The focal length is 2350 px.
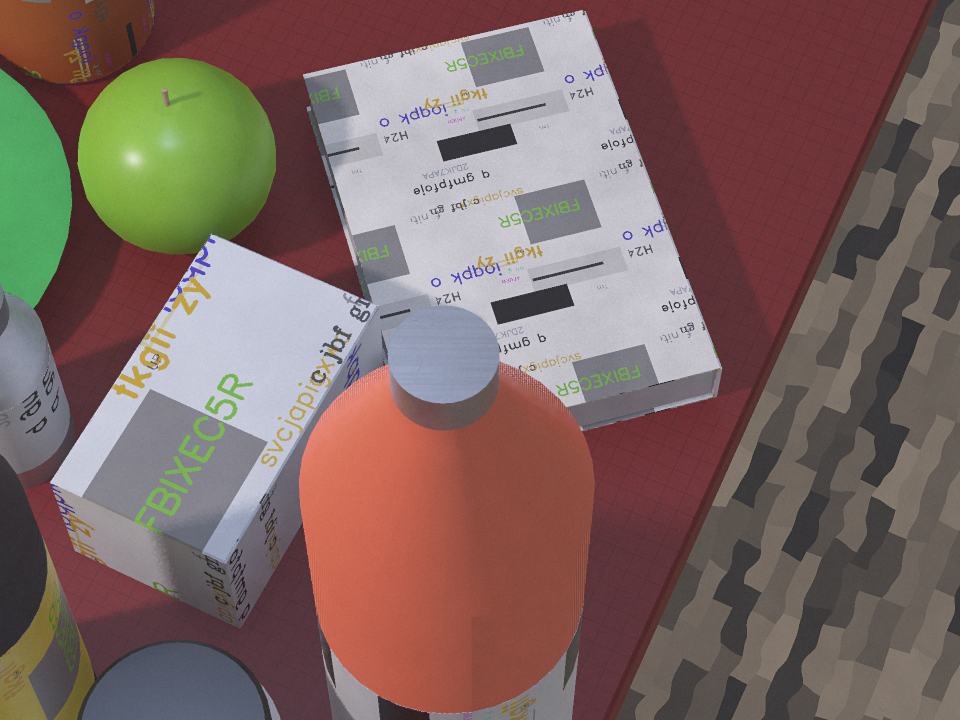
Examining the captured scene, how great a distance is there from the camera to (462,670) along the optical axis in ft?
2.344

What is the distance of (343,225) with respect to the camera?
101.6 cm

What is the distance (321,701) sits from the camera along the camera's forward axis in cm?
91.2

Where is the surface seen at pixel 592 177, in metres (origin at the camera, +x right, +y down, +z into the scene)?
(0.048, -0.077, 0.999)

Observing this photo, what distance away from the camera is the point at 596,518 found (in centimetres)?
95.0

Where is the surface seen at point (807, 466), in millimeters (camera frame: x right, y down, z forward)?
(275, 89, 1975)

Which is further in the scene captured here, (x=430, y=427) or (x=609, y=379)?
(x=609, y=379)

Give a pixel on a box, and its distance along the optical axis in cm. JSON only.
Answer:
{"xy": [215, 429], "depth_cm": 89.7}

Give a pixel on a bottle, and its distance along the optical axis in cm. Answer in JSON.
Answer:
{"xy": [448, 533], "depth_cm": 66.2}

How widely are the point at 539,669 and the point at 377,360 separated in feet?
0.793

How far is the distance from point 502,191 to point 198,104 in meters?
0.134

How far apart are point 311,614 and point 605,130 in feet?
0.808

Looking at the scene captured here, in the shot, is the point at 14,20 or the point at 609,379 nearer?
the point at 609,379

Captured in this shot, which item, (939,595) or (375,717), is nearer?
(375,717)

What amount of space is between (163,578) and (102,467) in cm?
5.7

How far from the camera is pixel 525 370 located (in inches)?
37.54

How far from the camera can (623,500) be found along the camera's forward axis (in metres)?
0.954

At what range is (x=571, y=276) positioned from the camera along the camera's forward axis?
38.39 inches

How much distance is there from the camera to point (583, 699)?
91.3 centimetres
